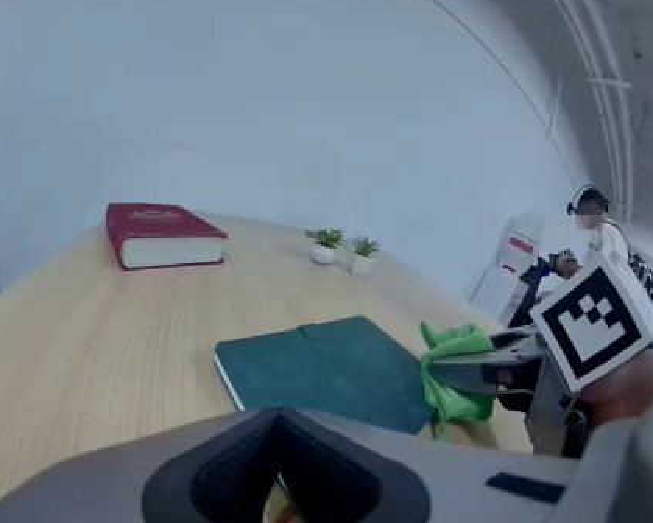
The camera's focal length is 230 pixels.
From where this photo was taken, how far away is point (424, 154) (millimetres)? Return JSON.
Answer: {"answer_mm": 1201}
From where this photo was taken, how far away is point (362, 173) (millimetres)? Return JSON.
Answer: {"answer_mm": 1079}
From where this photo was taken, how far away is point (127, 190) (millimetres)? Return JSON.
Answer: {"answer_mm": 688}
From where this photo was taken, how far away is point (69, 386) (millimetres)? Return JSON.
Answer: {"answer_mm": 90}
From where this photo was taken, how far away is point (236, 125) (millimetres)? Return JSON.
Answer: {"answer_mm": 798}
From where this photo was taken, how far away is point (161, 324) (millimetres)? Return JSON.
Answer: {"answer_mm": 194}
